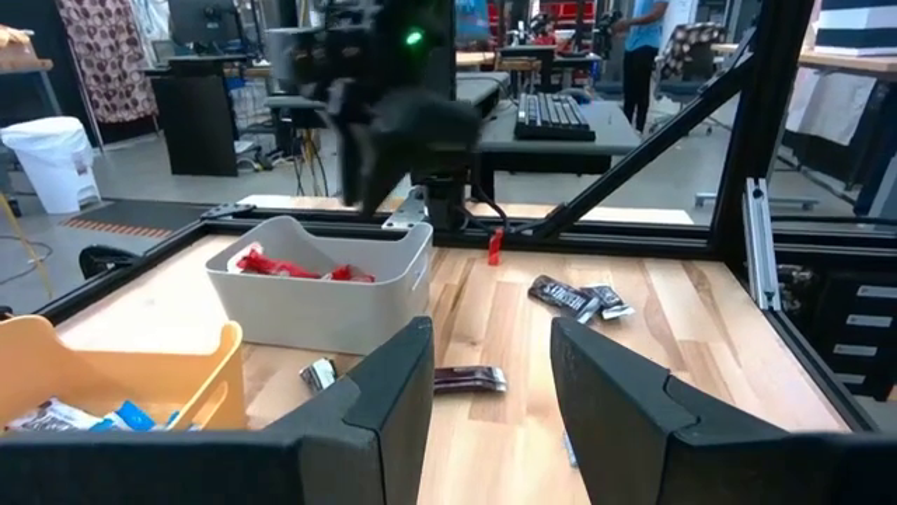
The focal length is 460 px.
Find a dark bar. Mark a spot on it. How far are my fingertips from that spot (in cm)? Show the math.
Where the fingertips would meet: pixel (494, 335), depth ≈ 11.0 cm
Dark bar: pixel (767, 75), depth ≈ 47.5 cm
Forward = object depth - fingertip depth = 47.5 - 11.0 = 36.5 cm
Right of the fingertips ≈ 32.3 cm
Down from the fingertips ≈ -21.1 cm
Distance = √(forward² + right² + down²) = √(36.5² + 32.3² + (-21.1)²) = 53.1 cm
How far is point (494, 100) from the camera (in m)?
1.182
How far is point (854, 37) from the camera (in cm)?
186.4
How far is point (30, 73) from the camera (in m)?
3.493
